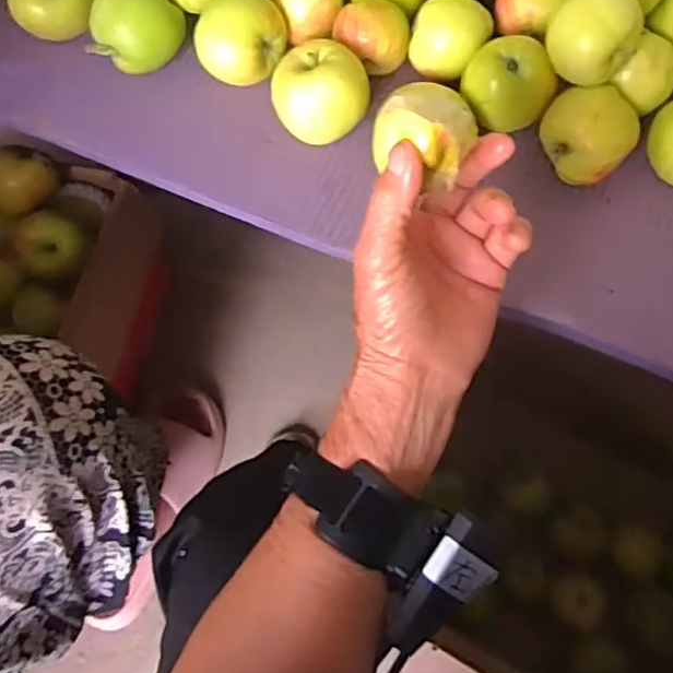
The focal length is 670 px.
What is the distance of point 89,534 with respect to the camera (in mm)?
443

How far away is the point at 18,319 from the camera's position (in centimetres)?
67.8

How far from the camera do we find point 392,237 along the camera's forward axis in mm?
297

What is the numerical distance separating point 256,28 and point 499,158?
0.229m

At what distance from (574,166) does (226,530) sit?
1.028ft

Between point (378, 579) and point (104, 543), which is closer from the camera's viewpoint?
point (378, 579)

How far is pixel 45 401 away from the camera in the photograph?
1.321ft

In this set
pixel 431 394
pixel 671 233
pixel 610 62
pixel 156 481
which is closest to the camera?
pixel 431 394

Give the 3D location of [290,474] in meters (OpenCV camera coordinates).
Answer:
(-0.022, 0.065, 0.338)

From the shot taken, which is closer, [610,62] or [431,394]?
[431,394]

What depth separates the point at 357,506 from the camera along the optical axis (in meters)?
0.309

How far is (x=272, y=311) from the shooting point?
89.3 cm

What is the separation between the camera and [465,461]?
76.0 centimetres

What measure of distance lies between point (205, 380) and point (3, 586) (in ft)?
1.557

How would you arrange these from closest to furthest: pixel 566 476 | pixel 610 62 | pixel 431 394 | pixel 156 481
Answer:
pixel 431 394 < pixel 610 62 < pixel 156 481 < pixel 566 476

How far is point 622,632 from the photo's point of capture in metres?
0.705

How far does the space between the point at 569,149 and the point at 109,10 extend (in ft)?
1.116

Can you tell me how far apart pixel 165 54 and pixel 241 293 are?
1.388ft

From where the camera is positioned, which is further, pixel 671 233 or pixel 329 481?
pixel 671 233

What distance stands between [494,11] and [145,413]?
1.817ft

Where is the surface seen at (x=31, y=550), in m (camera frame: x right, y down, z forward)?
(-0.170, 0.116, 0.402)

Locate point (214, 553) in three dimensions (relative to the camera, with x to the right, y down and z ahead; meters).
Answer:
(-0.067, 0.117, 0.395)

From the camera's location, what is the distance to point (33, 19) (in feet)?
1.601
